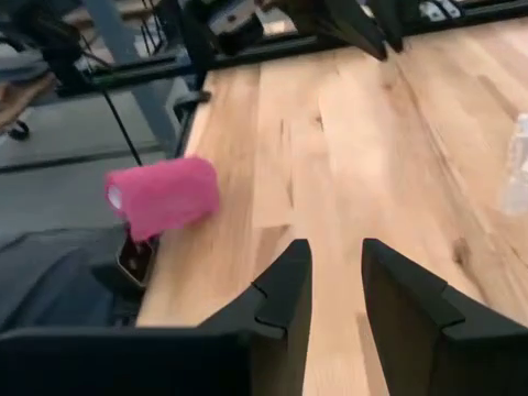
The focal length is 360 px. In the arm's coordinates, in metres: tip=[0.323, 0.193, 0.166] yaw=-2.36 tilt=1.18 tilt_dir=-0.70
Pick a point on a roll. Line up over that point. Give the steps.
Roll: at (162, 195)
Spot straight below the gripper: below the picture
Gap right in the picture ~ -0.168 m
Gap up in the picture ~ 0.170 m
Picture right, in the arm's axes = (cos(yaw), sin(yaw)) = (cos(-2.36), sin(-2.36)) = (-0.710, -0.704)
Picture up, in the arm's axes = (-sin(yaw), cos(yaw)) = (0.704, -0.710)
Move = gap right * picture right + gap up * picture up = -0.168 * (-0.710, -0.704) + 0.170 * (0.704, -0.710) = (0.239, -0.002) m
Target = tip + move = (0.323, 0.193) + (0.239, -0.002) = (0.562, 0.191) m
Length of the move = sqrt(0.239**2 + (-0.002)**2) = 0.239 m
Lined up already (within 0.02 m)? 0.239 >= 0.02, so no
